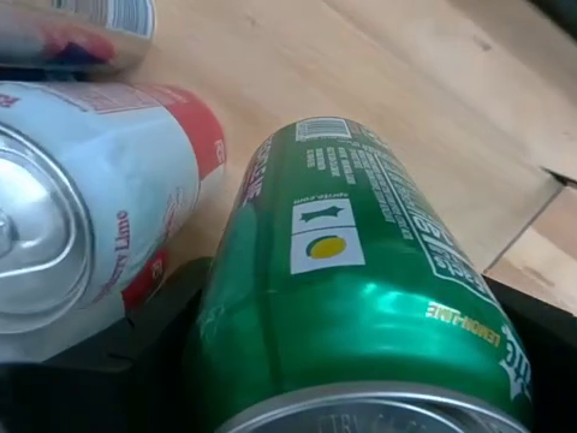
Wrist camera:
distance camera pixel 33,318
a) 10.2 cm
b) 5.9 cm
a
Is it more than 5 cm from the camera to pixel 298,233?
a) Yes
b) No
a
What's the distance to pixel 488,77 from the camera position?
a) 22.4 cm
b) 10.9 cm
a
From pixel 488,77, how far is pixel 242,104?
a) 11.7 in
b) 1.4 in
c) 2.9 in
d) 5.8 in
d
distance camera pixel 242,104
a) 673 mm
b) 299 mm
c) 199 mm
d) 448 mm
c
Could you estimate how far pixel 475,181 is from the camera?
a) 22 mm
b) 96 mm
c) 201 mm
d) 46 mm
c
